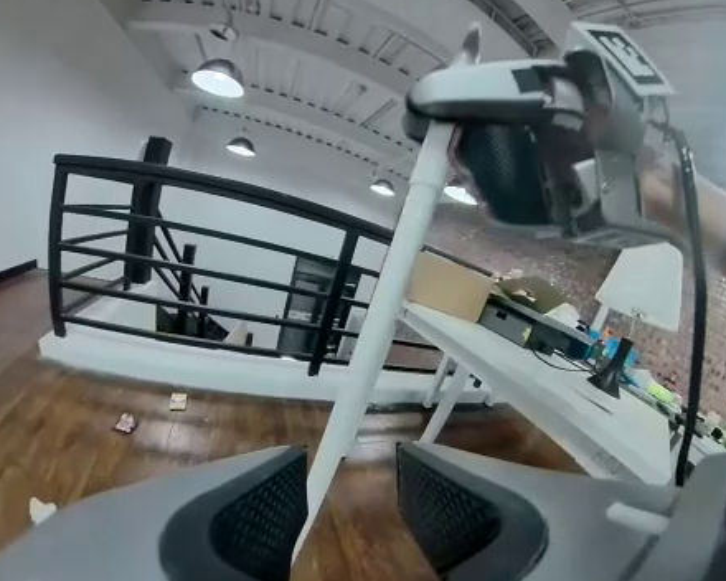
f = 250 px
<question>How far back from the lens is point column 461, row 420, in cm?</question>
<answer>153.6 cm</answer>
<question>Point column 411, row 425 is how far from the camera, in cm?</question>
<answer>133.7 cm</answer>
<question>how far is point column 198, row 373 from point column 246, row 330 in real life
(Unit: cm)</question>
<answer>472.8 cm</answer>
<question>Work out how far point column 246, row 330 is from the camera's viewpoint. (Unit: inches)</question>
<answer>211.0 in</answer>
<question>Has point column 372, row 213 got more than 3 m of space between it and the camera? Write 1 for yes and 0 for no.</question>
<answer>1</answer>
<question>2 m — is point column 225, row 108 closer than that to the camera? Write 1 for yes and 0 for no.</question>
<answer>0</answer>
